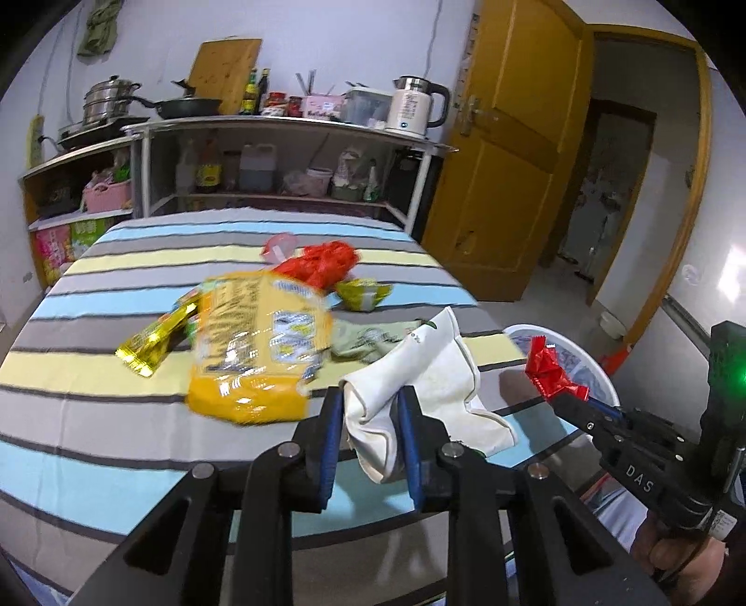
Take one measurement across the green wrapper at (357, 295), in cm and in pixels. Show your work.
Real size ≈ 5.1 cm
Edge pixels: (337, 295), (389, 295)
Size in the image = 389 - 337 = 52 px
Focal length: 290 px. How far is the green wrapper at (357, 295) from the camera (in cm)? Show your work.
Depth = focal length * real size / size in the image = 290 * 5.1 / 52 = 28.4 cm
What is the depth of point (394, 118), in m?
0.807
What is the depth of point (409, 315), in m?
0.306
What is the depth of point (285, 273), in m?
0.260
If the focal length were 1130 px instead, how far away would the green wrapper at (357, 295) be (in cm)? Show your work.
Depth = focal length * real size / size in the image = 1130 * 5.1 / 52 = 110.8 cm
